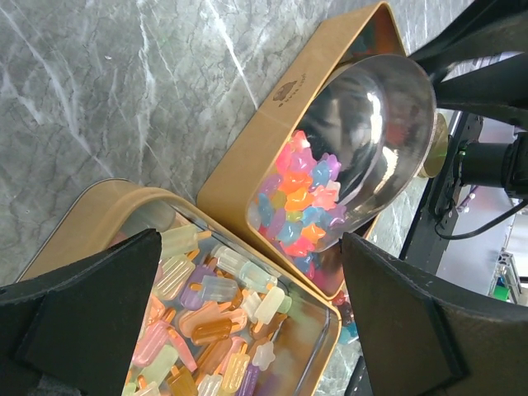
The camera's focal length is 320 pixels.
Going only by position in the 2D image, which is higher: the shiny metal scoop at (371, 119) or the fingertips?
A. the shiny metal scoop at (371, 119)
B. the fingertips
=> A. the shiny metal scoop at (371, 119)
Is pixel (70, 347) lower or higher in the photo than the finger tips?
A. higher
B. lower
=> B. lower
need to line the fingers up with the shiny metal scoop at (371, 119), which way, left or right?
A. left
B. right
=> B. right
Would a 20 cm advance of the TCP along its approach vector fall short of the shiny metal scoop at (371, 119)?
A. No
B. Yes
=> A. No
